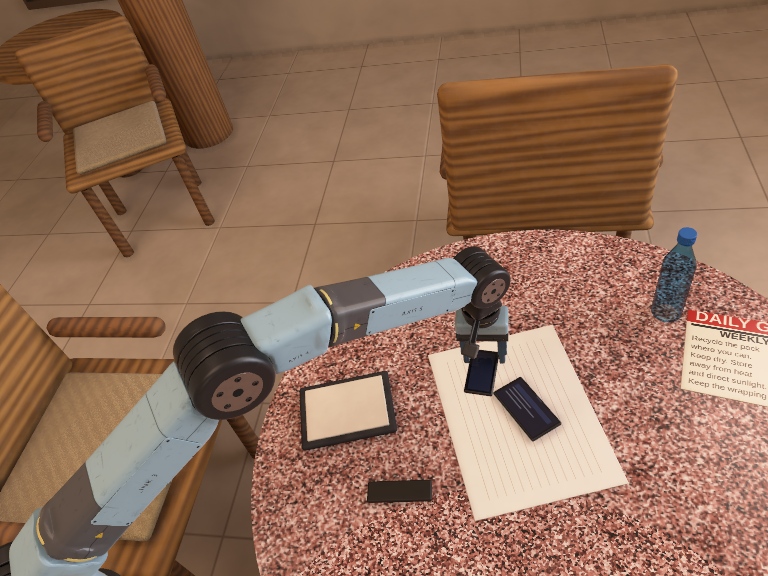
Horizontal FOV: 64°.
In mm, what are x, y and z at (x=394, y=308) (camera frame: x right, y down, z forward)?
(16, 31, 908)

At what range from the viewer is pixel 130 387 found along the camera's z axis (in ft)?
5.894

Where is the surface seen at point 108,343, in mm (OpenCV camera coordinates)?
(-1201, 242, 2657)

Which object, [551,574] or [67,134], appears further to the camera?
[67,134]

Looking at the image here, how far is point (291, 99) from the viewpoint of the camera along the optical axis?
380.9cm

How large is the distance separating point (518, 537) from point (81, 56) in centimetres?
274.3

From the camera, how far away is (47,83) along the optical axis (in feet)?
9.092

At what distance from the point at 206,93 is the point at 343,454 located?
2706 millimetres

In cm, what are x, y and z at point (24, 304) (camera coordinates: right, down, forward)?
(-172.3, 7.9, 292.2)

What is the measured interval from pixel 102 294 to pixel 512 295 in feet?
7.029

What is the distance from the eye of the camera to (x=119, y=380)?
1821 mm

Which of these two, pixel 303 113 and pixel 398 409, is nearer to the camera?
pixel 398 409

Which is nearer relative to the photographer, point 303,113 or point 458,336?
point 458,336

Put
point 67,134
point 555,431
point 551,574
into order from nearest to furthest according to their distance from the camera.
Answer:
point 551,574 → point 555,431 → point 67,134

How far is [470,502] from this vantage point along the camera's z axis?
3.861ft

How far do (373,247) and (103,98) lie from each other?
148.0cm

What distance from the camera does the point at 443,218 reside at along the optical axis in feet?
9.321

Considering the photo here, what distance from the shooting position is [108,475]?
82.9 cm

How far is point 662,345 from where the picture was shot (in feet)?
4.404

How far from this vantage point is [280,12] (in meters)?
4.052

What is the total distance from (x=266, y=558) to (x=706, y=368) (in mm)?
977

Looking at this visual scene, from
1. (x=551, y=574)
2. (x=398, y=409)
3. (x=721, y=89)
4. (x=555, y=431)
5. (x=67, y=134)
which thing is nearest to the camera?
(x=551, y=574)

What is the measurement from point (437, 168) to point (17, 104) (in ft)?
10.763
